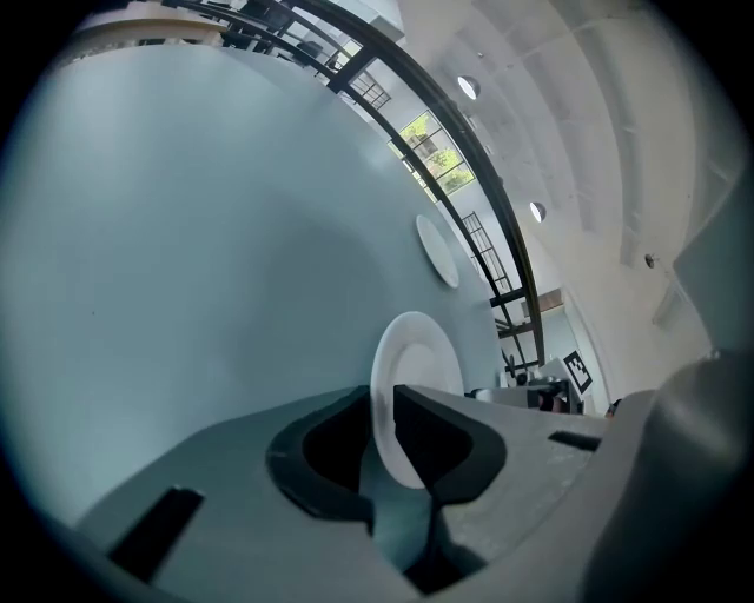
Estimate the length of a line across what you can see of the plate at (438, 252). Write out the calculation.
Actual size: about 15.2 cm
Opposite edges: (420, 216), (456, 288)
Size in pixels = sqrt((456 - 420)^2 + (288 - 216)^2) = 80 px
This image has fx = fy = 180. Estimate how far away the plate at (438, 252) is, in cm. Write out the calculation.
Depth = focal length * actual size / size in pixels = 180 * 15.2 / 80 = 34.2 cm
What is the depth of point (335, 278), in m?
0.130
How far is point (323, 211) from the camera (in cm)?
14.5
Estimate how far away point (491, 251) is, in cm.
532.2
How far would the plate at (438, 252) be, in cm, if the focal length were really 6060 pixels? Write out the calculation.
Depth = focal length * actual size / size in pixels = 6060 * 15.2 / 80 = 1151.4 cm
